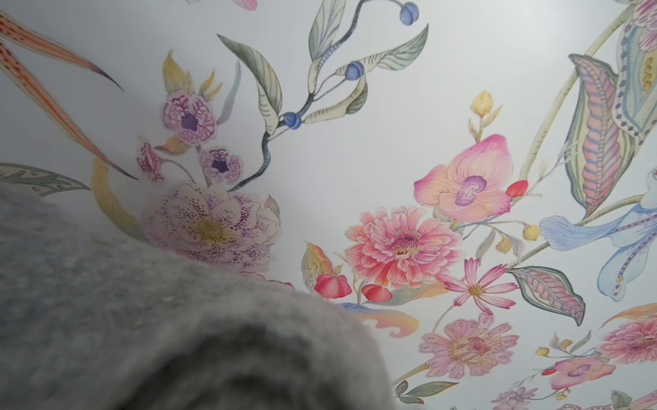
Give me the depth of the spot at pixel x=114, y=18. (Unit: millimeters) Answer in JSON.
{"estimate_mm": 207}
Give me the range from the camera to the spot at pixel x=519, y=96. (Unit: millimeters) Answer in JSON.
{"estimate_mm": 222}
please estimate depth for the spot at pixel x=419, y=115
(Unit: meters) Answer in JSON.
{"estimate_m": 0.233}
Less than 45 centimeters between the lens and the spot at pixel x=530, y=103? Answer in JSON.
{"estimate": true}
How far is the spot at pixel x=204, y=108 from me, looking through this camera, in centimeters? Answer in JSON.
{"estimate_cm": 23.5}
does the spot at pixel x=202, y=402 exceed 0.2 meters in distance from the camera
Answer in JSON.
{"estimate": false}
